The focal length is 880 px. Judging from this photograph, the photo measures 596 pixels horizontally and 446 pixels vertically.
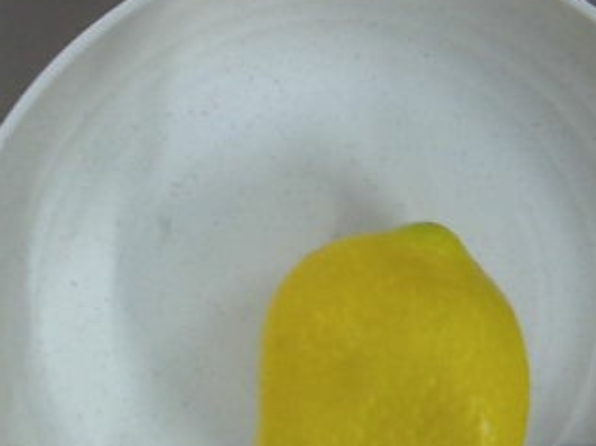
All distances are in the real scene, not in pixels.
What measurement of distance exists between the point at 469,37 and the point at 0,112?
119 millimetres

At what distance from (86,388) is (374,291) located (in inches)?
3.54

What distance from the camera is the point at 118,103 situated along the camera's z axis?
0.700ft

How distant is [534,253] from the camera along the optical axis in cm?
23.6

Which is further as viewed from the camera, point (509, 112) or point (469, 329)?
point (509, 112)

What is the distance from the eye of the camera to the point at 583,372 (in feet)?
0.793

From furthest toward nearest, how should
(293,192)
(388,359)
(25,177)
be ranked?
(293,192) > (25,177) > (388,359)

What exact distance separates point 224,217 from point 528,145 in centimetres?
7.9

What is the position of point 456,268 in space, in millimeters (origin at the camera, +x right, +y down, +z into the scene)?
(34, 10, 194)

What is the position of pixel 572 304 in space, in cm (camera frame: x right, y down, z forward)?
(7.1, 2.1, 23.9)

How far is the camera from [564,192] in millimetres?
231

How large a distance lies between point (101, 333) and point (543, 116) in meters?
0.125

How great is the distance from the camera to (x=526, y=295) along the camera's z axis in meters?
0.239

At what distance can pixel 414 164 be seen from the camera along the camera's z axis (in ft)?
0.753

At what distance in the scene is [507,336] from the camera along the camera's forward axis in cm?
19.1

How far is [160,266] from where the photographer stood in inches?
9.04

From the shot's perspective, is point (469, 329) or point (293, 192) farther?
point (293, 192)

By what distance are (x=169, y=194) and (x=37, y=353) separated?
5.3cm

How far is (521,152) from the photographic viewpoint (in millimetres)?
229

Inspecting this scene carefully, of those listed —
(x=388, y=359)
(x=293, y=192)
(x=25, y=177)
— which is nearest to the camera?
(x=388, y=359)

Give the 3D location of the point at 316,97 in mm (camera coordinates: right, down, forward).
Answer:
(5, -32, 223)

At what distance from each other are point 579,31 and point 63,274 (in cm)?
13.9

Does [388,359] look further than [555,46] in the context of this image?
No
